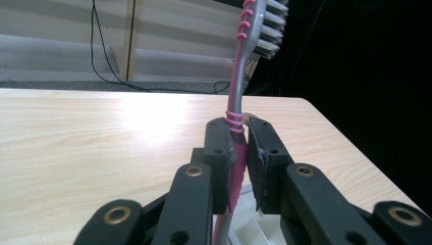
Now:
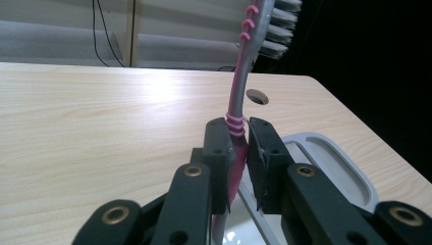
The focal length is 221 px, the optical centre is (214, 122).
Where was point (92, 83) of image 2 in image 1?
[87, 108]
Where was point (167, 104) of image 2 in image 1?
[162, 130]
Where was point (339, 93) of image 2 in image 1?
[332, 110]
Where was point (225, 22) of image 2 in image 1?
[221, 39]
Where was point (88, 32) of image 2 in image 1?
[85, 46]
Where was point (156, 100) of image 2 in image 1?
[151, 126]
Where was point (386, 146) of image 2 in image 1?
[377, 170]
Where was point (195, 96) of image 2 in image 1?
[189, 121]
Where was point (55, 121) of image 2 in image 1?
[48, 150]
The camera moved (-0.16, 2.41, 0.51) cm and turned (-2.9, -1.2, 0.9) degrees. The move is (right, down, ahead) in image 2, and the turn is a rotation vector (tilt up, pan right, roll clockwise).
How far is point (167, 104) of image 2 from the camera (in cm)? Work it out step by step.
Match in image 1: (162, 130)
Lens distortion: small
With the camera's turn undone = (162, 130) rotated by (2.9, 1.2, -0.9) degrees = (167, 120)
Shift in y = 120 - 104 = 16 px
Pixels from centre = 120 - 122 = -2 px
Depth = (focal length * move down - pixels from centre * move ahead) / shift = (221 * 2.41 - (-2) * 0.51) / 16 = (532.61 - (-1.02)) / 16 = 533.63 / 16 = 33.4 cm
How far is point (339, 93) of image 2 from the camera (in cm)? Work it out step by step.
Match in image 1: (332, 110)
Lens distortion: small
With the camera's turn undone = (332, 110) rotated by (2.9, 1.2, -0.9) degrees = (338, 97)
Shift in y = 97 - 93 = 4 px, too small to triangulate
Estimated depth ~ 122.9 cm
